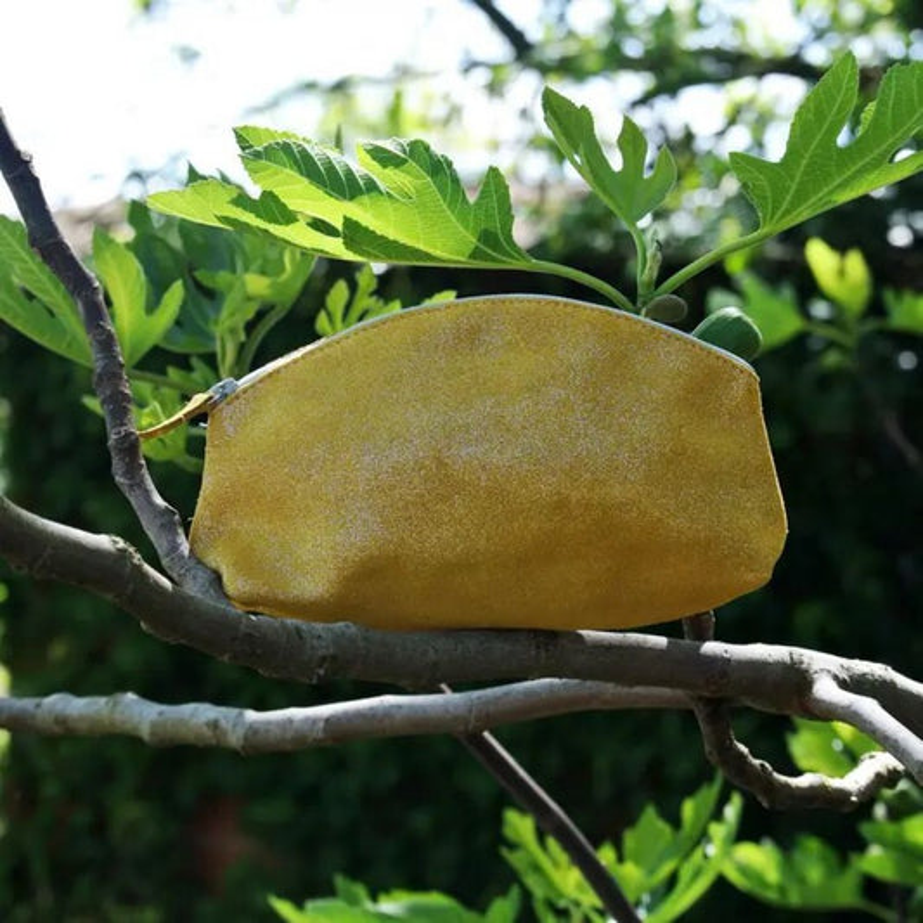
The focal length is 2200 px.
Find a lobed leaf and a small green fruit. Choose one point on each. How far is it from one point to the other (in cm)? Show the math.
Lobed leaf: at (390, 201), depth ~ 71.6 cm
Small green fruit: at (731, 333), depth ~ 76.4 cm
Difference across the image ~ 12.4 cm
Depth difference = 76.4 - 71.6 = 4.8 cm
Total distance = sqrt(difference across the image**2 + depth difference**2) = sqrt(12.4**2 + 4.8**2) = 13.3 cm
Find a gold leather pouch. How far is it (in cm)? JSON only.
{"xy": [494, 473], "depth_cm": 70.9}
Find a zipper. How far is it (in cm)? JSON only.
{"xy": [227, 383], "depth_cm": 73.1}
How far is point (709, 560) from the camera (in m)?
0.740
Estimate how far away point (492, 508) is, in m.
0.713
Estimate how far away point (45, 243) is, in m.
0.786
